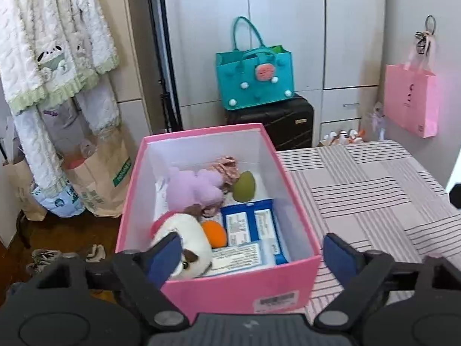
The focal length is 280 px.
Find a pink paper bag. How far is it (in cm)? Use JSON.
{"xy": [411, 106], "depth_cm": 97.5}
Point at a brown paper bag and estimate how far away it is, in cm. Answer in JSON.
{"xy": [101, 181], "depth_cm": 100.5}
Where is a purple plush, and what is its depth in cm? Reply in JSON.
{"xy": [192, 190], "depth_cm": 40.2}
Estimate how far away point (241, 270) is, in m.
0.31
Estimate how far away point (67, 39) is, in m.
0.72
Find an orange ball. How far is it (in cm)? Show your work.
Position in the image: (215, 233)
Edge pixels: (209, 220), (222, 247)
Apparent span = √((222 − 209)² + (247 − 220)²) = 30 px
True span ≈ 4.0 cm
Distance from the camera = focal length × true span ÷ apparent span = 280 × 4.0 ÷ 30 = 37.3 cm
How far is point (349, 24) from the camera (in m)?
1.08
